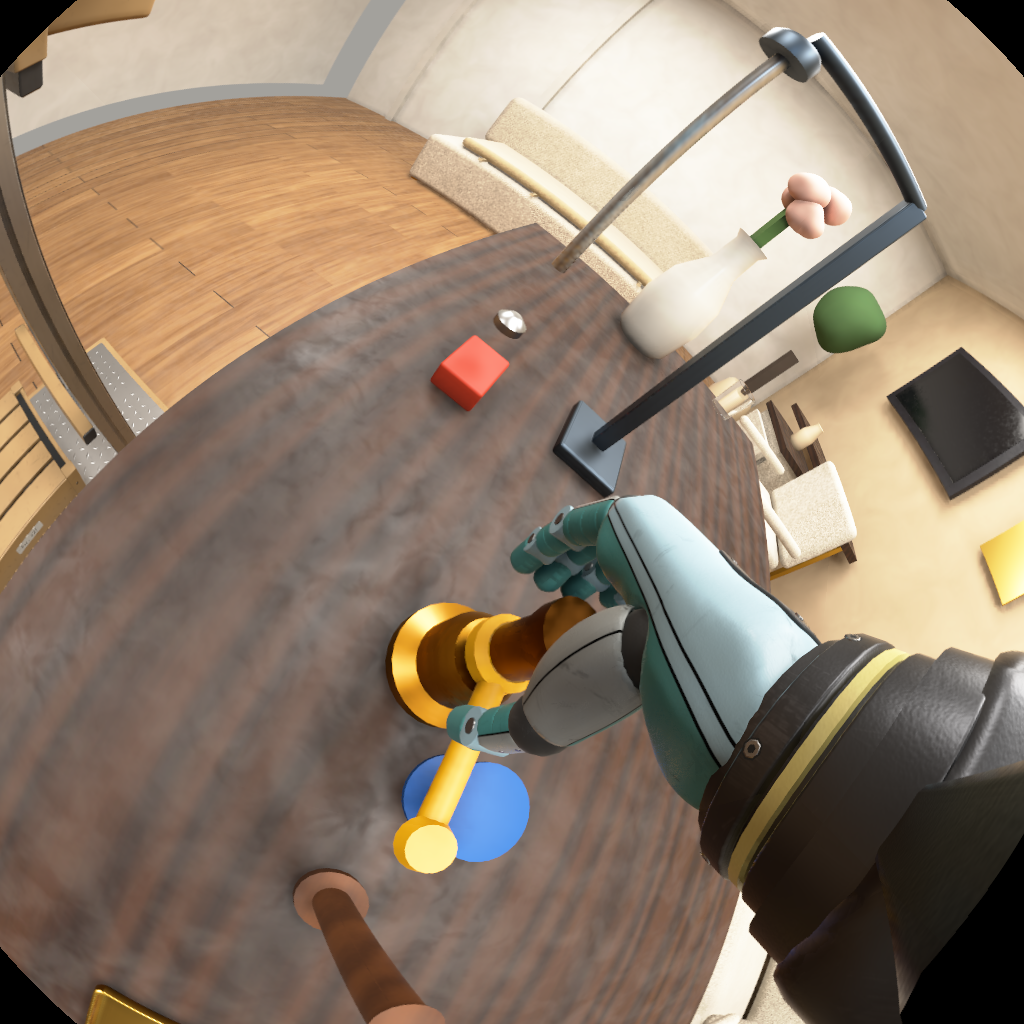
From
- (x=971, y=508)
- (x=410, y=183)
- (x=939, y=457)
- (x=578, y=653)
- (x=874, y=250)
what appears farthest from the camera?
(x=410, y=183)

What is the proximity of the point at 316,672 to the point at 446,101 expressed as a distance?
5.080 meters

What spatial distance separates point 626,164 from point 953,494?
12.576 ft

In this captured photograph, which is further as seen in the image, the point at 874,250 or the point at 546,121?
the point at 546,121

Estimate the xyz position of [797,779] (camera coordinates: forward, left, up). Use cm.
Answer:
(4.0, -4.2, -4.0)

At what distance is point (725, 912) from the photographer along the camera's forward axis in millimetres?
338

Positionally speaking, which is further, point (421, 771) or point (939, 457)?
point (939, 457)

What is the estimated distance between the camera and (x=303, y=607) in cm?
27.1

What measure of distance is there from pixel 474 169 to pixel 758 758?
328.5 cm

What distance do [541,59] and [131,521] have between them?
4786mm

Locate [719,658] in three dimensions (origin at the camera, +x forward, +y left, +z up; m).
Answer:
(0.068, -0.040, -0.028)

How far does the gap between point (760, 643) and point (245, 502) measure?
1.096 ft

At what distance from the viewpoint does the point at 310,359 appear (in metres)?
0.360

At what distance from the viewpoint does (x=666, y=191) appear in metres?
2.827

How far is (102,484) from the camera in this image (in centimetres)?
19.9

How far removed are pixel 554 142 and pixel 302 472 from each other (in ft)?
12.509

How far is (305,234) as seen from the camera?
146.0 cm

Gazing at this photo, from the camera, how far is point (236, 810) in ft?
0.576

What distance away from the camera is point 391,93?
2633 millimetres

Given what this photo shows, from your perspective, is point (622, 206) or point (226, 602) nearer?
point (226, 602)

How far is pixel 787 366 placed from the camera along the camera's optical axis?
2.754 metres

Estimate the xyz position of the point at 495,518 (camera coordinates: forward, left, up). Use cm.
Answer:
(41.4, 1.7, -0.7)

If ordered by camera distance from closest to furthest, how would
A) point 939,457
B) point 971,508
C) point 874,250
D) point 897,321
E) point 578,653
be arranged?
point 578,653
point 874,250
point 971,508
point 939,457
point 897,321
